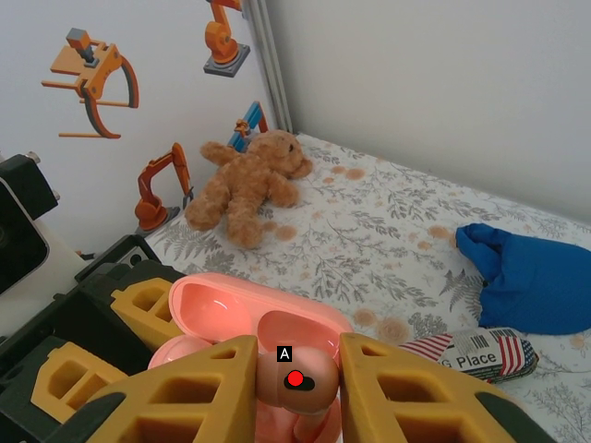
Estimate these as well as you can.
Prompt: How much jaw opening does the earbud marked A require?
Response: 1.9 centimetres

